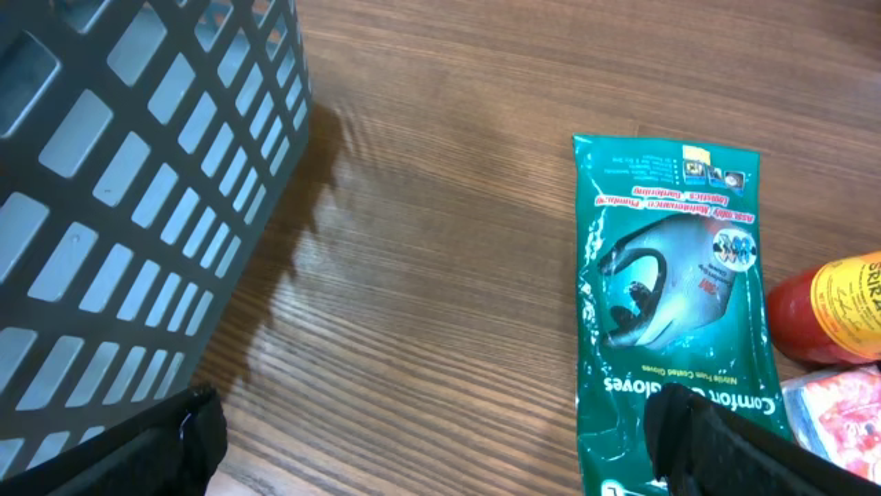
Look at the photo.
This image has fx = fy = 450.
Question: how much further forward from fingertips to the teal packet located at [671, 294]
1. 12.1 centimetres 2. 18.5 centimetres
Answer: 2

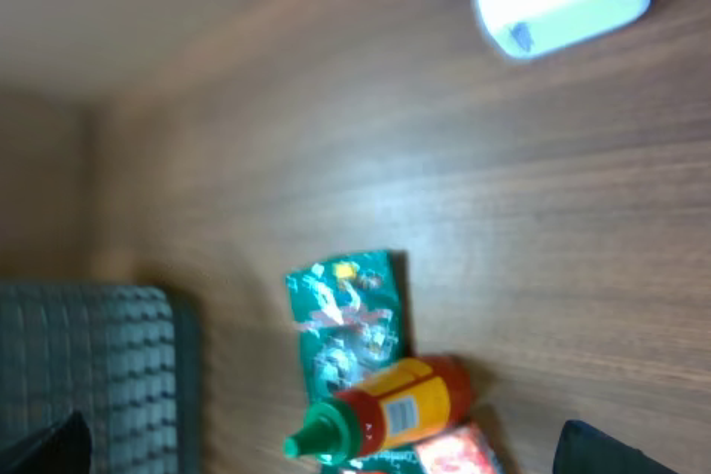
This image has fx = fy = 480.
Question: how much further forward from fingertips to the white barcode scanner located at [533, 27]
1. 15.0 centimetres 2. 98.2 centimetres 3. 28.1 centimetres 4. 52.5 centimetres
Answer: 3

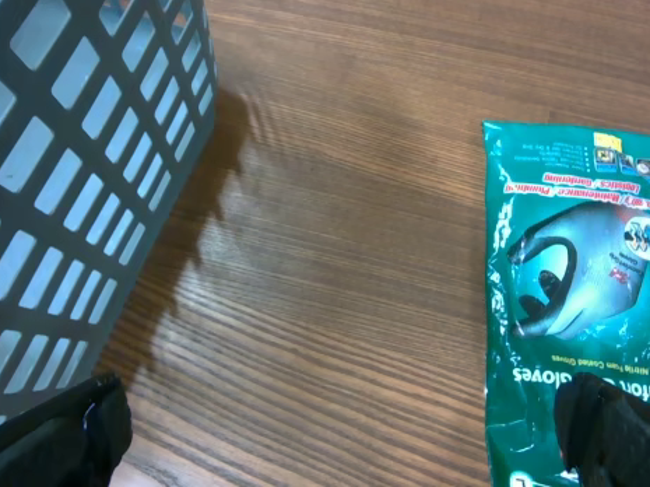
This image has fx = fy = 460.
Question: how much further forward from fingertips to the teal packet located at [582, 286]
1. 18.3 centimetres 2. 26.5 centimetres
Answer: 1

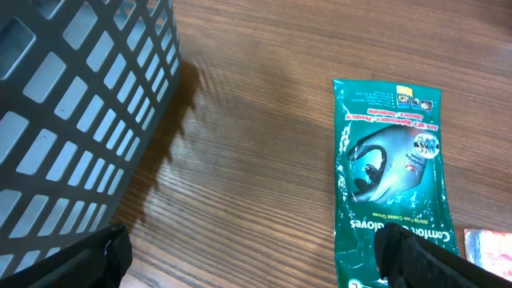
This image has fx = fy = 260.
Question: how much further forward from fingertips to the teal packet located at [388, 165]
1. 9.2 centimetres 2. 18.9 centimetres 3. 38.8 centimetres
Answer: 2

